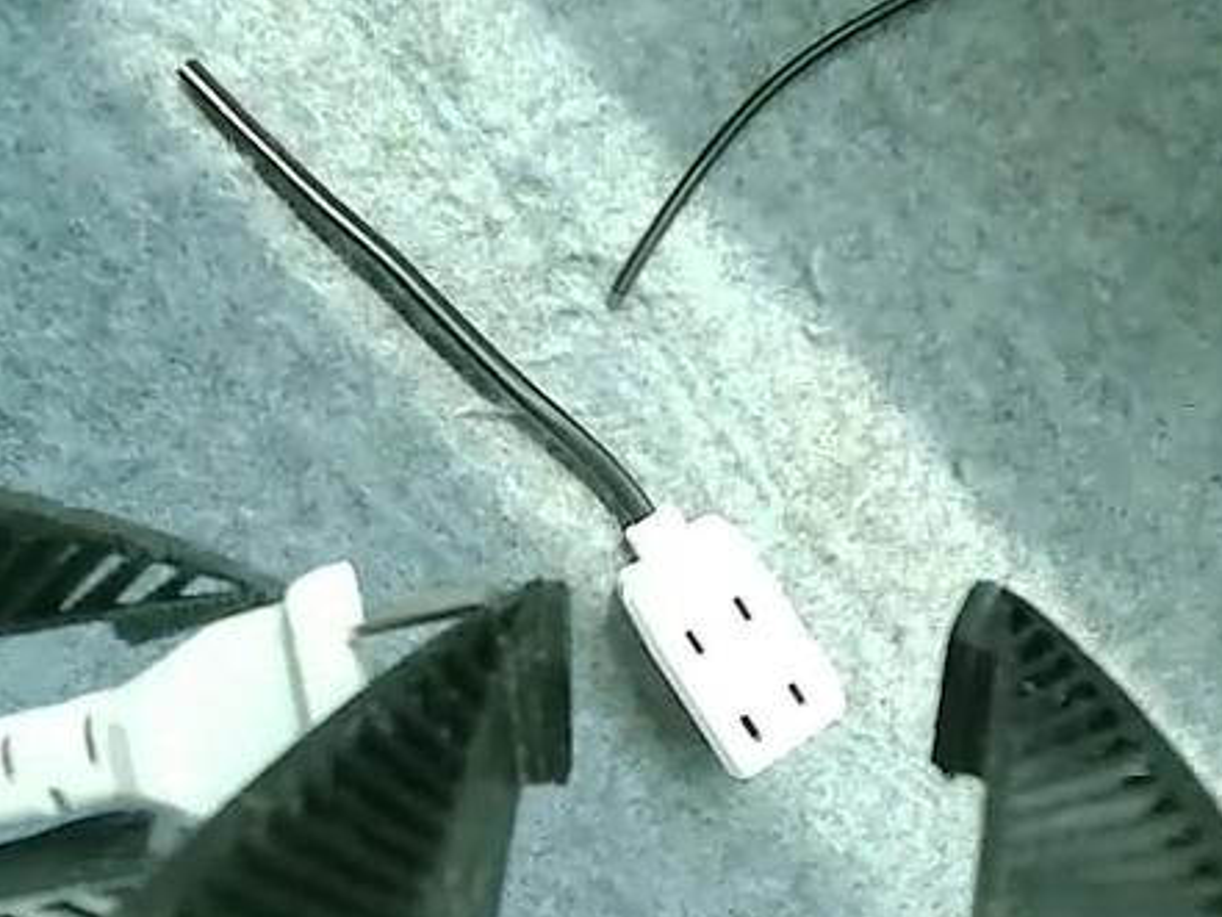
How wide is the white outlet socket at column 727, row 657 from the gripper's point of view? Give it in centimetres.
2.9 centimetres

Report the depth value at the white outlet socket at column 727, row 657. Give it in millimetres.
253 millimetres

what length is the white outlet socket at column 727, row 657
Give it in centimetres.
5.6 centimetres

